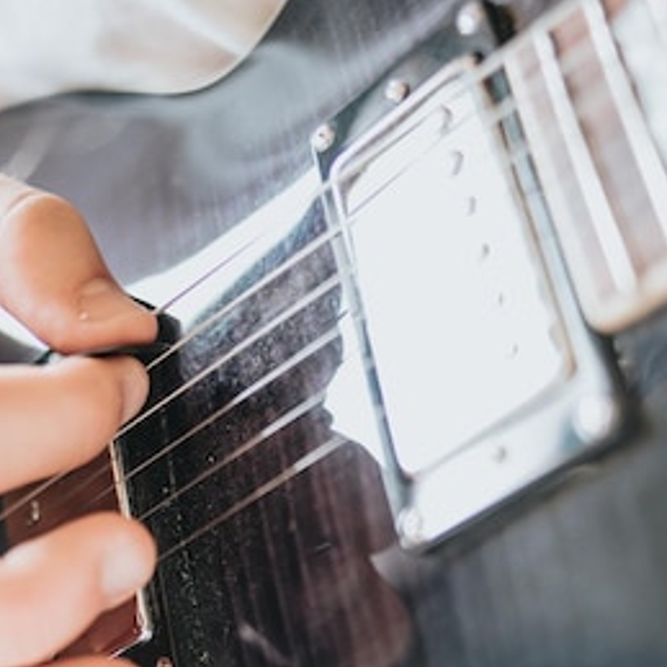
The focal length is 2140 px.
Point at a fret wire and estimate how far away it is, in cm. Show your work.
Pixel: (580, 166)
Endpoints: (531, 32), (627, 292)
Size in the image = sqrt((627 - 531)**2 + (292 - 32)**2) = 277 px
True size ~ 5.2 cm
Depth = focal length * true size / size in the image = 2140 * 5.2 / 277 = 40.2 cm
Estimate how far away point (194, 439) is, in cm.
50.1
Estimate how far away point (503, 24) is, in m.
0.44
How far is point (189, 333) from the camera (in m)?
0.51
